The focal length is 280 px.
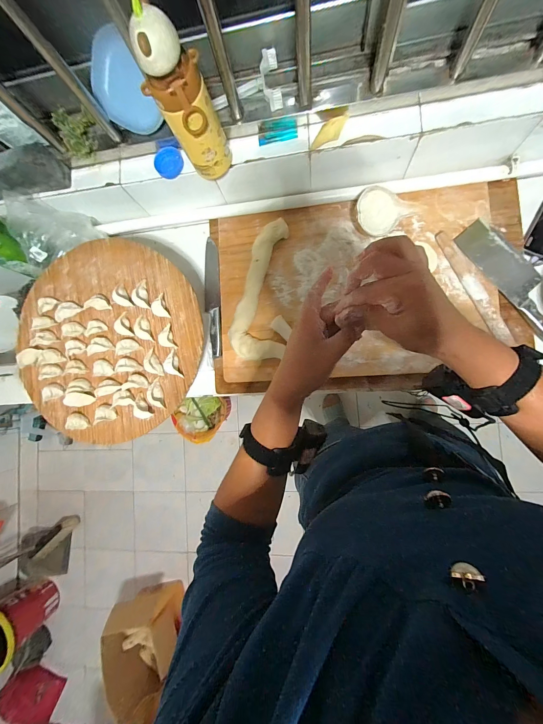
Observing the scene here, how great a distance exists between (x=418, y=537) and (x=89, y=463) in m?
1.696

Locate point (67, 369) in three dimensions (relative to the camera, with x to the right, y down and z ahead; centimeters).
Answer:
(-42.7, 1.6, 58.1)

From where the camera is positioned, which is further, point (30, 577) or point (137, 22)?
point (30, 577)

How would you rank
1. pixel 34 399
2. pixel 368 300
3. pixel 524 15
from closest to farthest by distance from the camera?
pixel 368 300, pixel 524 15, pixel 34 399

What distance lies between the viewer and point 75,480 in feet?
4.772

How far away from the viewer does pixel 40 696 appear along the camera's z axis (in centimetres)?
131.1

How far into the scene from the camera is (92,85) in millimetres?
473

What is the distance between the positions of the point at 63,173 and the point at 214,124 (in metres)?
0.349

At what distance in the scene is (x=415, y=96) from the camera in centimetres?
48.4

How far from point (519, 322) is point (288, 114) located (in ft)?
2.000

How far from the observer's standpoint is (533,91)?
46.2 centimetres

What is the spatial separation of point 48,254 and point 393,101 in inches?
29.64

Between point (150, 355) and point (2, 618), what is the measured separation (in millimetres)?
1541

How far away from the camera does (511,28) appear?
43.7cm

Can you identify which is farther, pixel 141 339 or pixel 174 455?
pixel 174 455

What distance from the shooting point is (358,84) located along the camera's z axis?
48.1cm

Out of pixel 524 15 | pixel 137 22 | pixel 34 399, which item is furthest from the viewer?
pixel 34 399

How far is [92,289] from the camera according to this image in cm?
60.0

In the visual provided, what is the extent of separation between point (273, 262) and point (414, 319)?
448 mm

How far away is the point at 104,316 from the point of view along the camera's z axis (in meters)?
0.595

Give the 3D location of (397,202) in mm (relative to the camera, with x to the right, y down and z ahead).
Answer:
(260, -328, 572)

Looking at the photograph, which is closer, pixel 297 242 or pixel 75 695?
pixel 297 242

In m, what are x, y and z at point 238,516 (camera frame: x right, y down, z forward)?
(-0.037, 0.177, 0.319)
